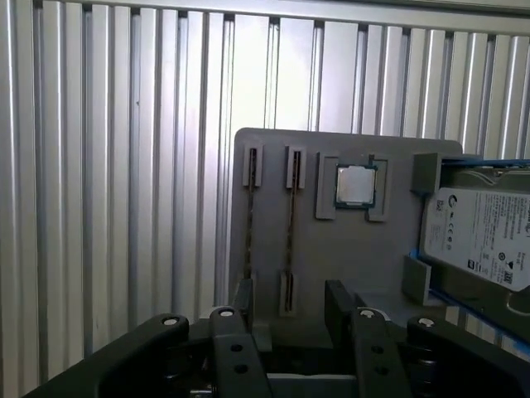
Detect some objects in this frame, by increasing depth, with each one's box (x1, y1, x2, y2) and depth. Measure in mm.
1. CPU processor: [335, 164, 377, 209]; 277 mm
2. gray plastic tray: [229, 129, 462, 345]; 295 mm

